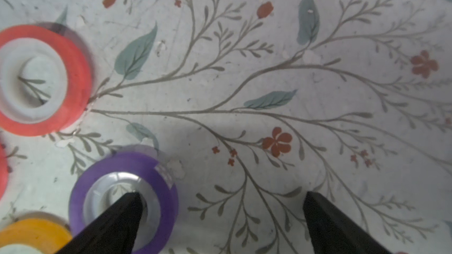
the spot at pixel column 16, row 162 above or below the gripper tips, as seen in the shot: Above.
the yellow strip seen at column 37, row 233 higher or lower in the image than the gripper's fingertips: Lower.
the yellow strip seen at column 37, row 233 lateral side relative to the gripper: Left.
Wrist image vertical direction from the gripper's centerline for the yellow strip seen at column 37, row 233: Down.
